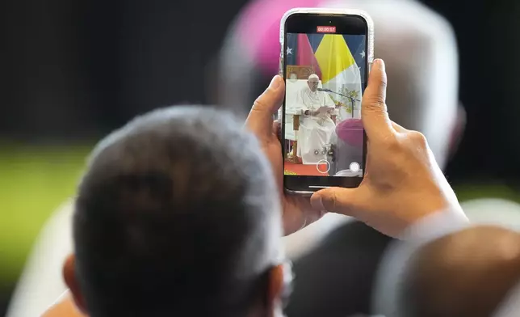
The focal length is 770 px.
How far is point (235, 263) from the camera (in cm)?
44.9
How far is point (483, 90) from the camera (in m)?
0.690
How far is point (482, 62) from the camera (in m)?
0.689
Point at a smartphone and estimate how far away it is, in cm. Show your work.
Location: (324, 97)
Edges: (319, 189), (327, 10)
Span in pixels = √((327 - 319)² + (189 - 10)²) = 179 px
Actual span ≈ 15.0 cm
Distance = focal length · actual span / span in pixels = 770 · 15.0 / 179 = 64.5 cm
